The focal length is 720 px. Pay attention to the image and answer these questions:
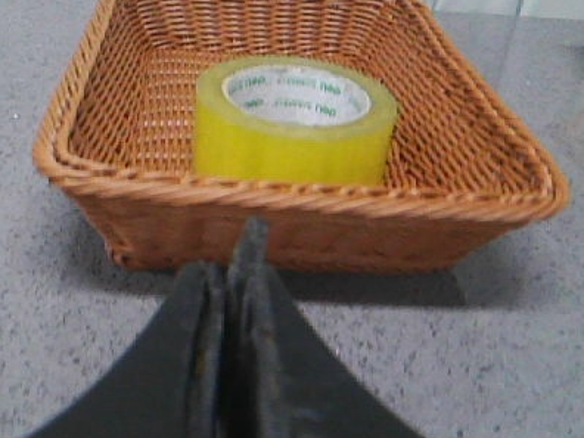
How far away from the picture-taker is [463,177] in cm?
39.9

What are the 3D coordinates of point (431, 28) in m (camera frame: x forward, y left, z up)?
(0.508, -0.098, 0.134)

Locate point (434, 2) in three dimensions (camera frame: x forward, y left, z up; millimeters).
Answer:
(790, -156, 237)

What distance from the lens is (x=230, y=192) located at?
29.3 centimetres

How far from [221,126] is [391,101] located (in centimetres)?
9.8

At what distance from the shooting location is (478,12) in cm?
79.1

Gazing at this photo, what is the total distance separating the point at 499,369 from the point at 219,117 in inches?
6.75

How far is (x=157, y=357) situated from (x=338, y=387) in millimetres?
21

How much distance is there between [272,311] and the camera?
0.09 m

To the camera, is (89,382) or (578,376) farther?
(578,376)

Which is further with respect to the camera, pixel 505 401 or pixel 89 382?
pixel 505 401

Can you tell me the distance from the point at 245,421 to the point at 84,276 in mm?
273

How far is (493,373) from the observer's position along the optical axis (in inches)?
12.73

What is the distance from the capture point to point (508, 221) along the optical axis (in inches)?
12.35

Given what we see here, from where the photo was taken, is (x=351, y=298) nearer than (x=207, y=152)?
Yes

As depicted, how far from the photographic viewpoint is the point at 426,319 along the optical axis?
34.6 centimetres

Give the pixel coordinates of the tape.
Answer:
(295, 121)

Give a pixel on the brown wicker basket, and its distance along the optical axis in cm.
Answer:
(129, 177), 29.1 cm

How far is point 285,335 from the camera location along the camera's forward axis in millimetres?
88
